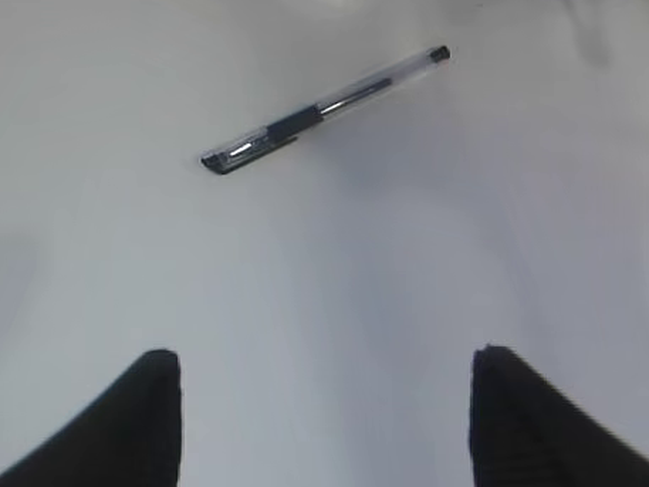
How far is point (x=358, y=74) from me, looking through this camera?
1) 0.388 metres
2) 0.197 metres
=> 1)
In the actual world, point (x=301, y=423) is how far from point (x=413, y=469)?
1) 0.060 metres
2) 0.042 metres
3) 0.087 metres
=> 1)
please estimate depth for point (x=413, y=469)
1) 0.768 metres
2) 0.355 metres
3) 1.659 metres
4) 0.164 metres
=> 2)
